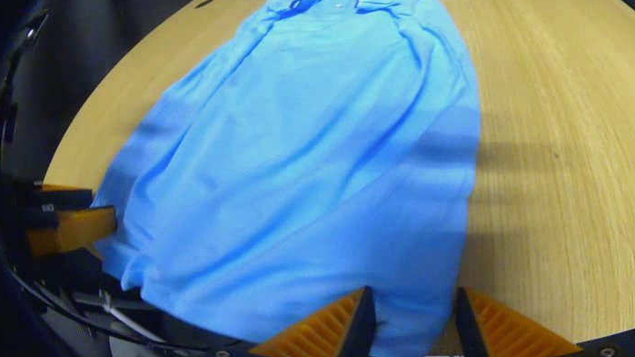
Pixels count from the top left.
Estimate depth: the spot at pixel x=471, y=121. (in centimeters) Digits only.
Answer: 17.3
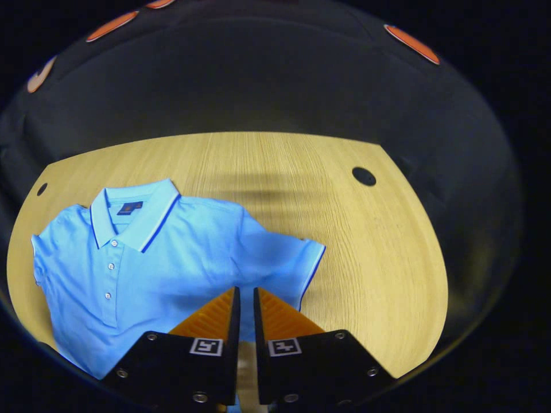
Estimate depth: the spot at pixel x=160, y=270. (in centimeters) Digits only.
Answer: 16.6
